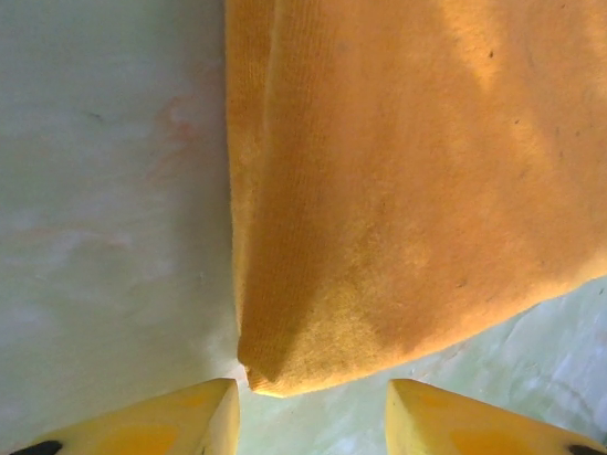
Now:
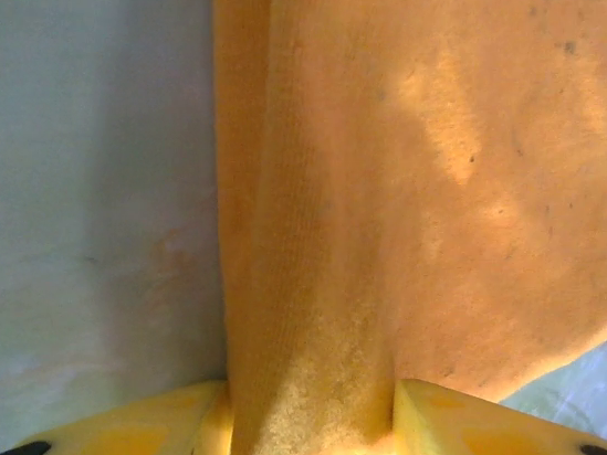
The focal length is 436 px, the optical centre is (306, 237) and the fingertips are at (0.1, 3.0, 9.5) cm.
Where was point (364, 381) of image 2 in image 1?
[380, 270]
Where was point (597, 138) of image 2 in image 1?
[599, 62]
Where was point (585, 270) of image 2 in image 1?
[584, 202]
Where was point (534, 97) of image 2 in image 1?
[540, 8]
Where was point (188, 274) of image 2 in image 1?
[194, 148]
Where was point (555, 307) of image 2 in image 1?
[559, 233]
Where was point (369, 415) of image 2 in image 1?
[383, 313]
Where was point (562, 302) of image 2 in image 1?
[565, 229]
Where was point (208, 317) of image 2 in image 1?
[214, 200]
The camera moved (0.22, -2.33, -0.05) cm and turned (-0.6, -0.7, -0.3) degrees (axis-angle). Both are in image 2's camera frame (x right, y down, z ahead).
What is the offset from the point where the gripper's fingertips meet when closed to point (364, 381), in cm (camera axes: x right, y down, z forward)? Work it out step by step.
In image 1: (380, 270)
Lens distortion: small
Corrected for the turn = (380, 270) rotated by (0.6, 0.7, 0.3) degrees = (385, 266)
Parallax in y = 266 - 381 = -115 px
Pixels from centre = 266 - 237 = 29 px
Depth = (focal length * move down - pixels from centre * move ahead) / parallax = (436 * (-2.33) - 29 * (-0.05)) / (-115) = (-1015.88 - (-1.45)) / (-115) = -1014.43 / (-115) = 8.8 cm
Right of the camera = (x - centre x) * depth / focal length = (364 - 306) * 8.8 / 436 = 1.2 cm
Down from the camera = (y - centre y) * depth / focal length = (381 - 237) * 8.8 / 436 = 2.9 cm
Offset = (right, down, depth) - fingertips = (1.2, 2.9, 8.8) - (0.1, 3.0, 9.5) = (1.1, -0.1, -0.7) cm
Between the fingers? yes
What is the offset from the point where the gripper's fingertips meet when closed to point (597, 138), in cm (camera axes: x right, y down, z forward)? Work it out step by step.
In image 1: (599, 62)
Lens distortion: small
Corrected for the turn = (599, 62) rotated by (0.6, 0.7, 0.3) degrees = (609, 57)
Parallax in y = 57 - 138 = -81 px
Pixels from centre = 57 - 237 = -180 px
Depth = (focal length * move down - pixels from centre * move ahead) / parallax = (436 * (-2.33) - (-180) * (-0.05)) / (-81) = (-1015.88 - 9) / (-81) = -1024.88 / (-81) = 12.7 cm
Right of the camera = (x - centre x) * depth / focal length = (597 - 306) * 12.7 / 436 = 8.5 cm
Down from the camera = (y - centre y) * depth / focal length = (138 - 237) * 12.7 / 436 = -2.9 cm
Offset = (right, down, depth) - fingertips = (8.5, -2.9, 12.7) - (0.1, 3.0, 9.5) = (8.4, -5.9, 3.2) cm
Between the fingers? no
